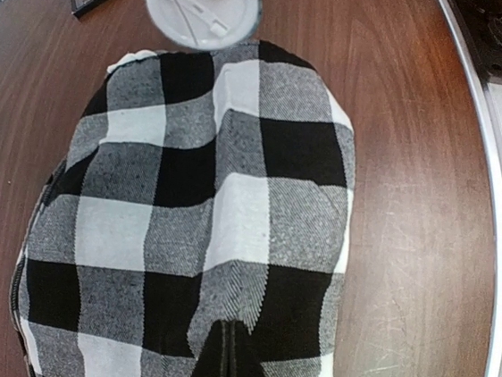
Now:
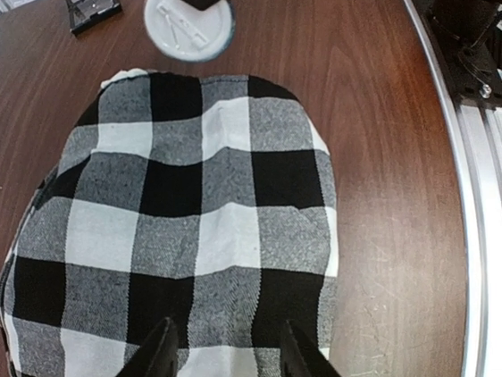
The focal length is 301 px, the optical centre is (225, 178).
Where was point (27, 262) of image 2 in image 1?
[38, 264]
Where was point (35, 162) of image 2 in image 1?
[42, 153]
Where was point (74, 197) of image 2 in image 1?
[81, 194]
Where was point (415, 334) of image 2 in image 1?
[443, 326]
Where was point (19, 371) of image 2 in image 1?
[39, 374]
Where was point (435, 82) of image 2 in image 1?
[461, 58]
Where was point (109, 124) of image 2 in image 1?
[119, 111]
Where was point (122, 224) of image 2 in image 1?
[134, 220]
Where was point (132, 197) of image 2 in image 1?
[145, 190]
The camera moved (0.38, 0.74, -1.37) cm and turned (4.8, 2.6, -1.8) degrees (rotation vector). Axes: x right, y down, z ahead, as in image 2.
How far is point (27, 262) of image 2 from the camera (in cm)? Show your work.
Match in image 1: (38, 264)
Lens distortion: too large to triangulate
Depth by eye ~ 14.8 cm
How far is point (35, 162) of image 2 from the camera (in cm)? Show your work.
Match in image 1: (42, 153)
Lens distortion: too large to triangulate
Depth by eye ~ 24.8 cm
